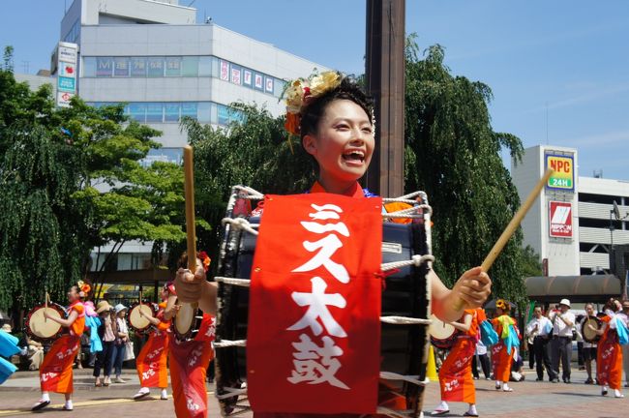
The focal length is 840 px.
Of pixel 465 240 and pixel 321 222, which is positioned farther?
pixel 465 240

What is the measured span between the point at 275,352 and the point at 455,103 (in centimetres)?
1797

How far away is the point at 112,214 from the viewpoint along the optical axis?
75.3 ft

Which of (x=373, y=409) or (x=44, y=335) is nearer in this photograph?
(x=373, y=409)

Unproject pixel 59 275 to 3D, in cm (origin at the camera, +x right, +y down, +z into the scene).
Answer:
(-635, 165, 2091)

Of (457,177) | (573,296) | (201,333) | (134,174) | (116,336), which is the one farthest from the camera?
(573,296)

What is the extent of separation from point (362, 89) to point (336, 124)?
37cm

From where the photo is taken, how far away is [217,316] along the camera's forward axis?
2.78 metres

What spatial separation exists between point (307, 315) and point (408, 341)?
384 mm

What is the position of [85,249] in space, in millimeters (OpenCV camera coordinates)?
(-6105, 1071, 22406)

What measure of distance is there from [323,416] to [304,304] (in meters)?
0.45

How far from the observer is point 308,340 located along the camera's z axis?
8.57 ft

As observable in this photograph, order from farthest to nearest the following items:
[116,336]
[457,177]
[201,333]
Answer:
1. [457,177]
2. [116,336]
3. [201,333]

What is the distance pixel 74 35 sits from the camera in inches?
2023

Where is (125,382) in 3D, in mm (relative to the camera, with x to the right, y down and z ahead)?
(-3706, 3403, 16453)

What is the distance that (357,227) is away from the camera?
9.18ft

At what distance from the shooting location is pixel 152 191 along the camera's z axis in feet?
79.6

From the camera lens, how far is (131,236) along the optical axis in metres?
23.1

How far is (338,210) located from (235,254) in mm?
377

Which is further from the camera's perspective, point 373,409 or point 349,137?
point 349,137

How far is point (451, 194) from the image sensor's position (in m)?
20.4

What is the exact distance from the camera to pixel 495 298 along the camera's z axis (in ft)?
72.0

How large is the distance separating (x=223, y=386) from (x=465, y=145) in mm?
17702
